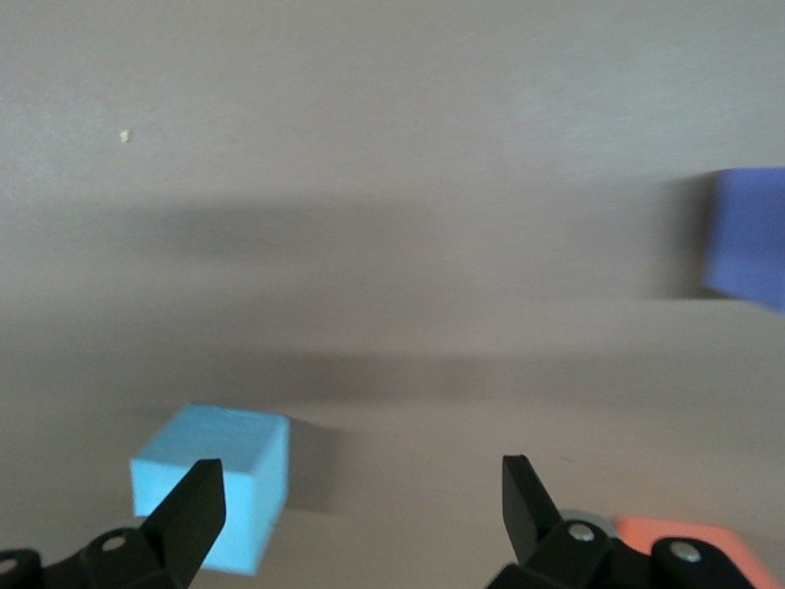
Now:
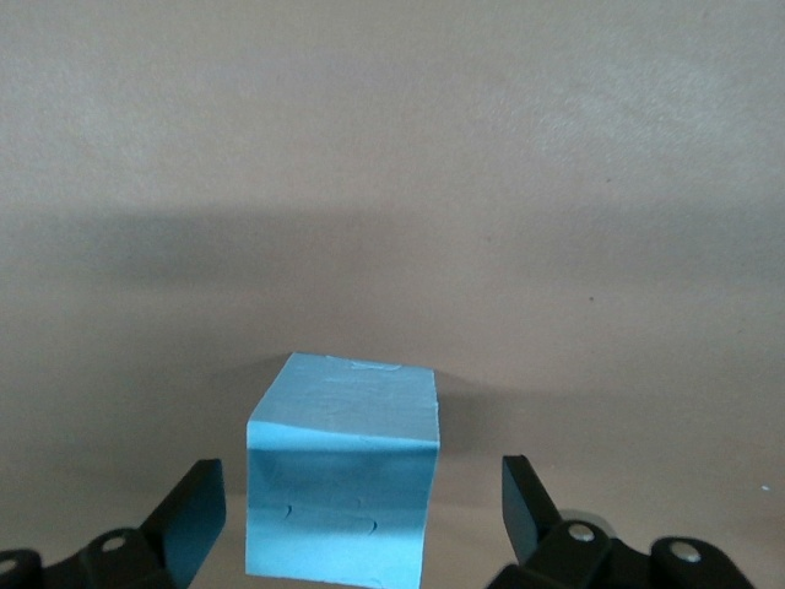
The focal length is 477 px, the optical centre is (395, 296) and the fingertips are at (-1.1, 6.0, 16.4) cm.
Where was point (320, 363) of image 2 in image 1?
[205, 413]
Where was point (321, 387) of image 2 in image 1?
[195, 432]
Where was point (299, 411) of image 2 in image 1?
[172, 453]
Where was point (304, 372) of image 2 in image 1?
[189, 420]
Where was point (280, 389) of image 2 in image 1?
[164, 435]
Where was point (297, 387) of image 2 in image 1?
[177, 433]
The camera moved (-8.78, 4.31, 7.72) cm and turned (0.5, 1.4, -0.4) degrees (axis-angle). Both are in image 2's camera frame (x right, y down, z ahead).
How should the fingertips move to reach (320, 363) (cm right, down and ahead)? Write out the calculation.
Same point in image 1: (205, 413)
Lens distortion: small
Corrected for the turn = (205, 413) rotated by (-0.5, -1.4, 0.4) degrees = (190, 417)
Disparity in x = 190 - 320 = -130 px
Pixels from centre = 190 - 395 = -205 px
Depth = (focal length × move right - pixels from centre × move ahead) / disparity = (477 × (-8.78) - (-205) × 7.72) / (-130) = (-4188.06 - (-1582.6)) / (-130) = -2605.46 / (-130) = 20.0 cm
Right of the camera = (x - centre x) × depth / focal length = (320 - 395) × 20.0 / 477 = -3.1 cm
Down from the camera = (y - centre y) × depth / focal length = (363 - 296) × 20.0 / 477 = 2.8 cm
From the fingertips = (right, down, depth) - fingertips = (-3.1, 2.8, 20.0) - (-1.1, 6.0, 16.4) = (-2.0, -3.2, 3.6) cm
Between the fingers? no
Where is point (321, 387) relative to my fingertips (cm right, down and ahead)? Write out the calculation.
Same point in image 1: (195, 432)
Lens distortion: small
Corrected for the turn = (195, 432) rotated by (-0.5, -1.4, 0.4) degrees = (180, 437)
Disparity in x = 180 - 321 = -141 px
Pixels from centre = 180 - 395 = -215 px
Depth = (focal length × move right - pixels from centre × move ahead) / disparity = (477 × (-8.78) - (-215) × 7.72) / (-141) = (-4188.06 - (-1659.8)) / (-141) = -2528.26 / (-141) = 17.9 cm
Right of the camera = (x - centre x) × depth / focal length = (321 - 395) × 17.9 / 477 = -2.8 cm
Down from the camera = (y - centre y) × depth / focal length = (387 - 296) × 17.9 / 477 = 3.4 cm
From the fingertips = (right, down, depth) - fingertips = (-2.8, 3.4, 17.9) - (-1.1, 6.0, 16.4) = (-1.7, -2.6, 1.5) cm
Between the fingers? no
